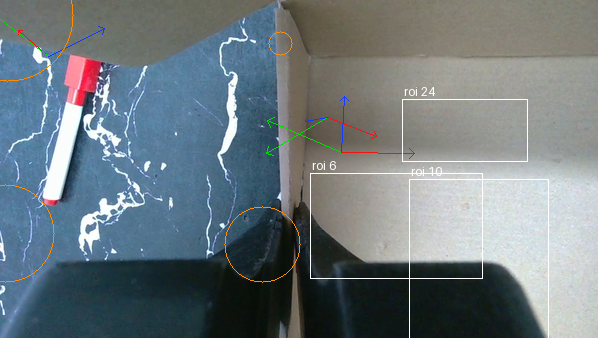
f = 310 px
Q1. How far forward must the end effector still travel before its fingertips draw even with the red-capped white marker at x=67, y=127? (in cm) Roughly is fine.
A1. 6

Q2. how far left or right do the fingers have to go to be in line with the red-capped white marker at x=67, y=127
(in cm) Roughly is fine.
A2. left by 14

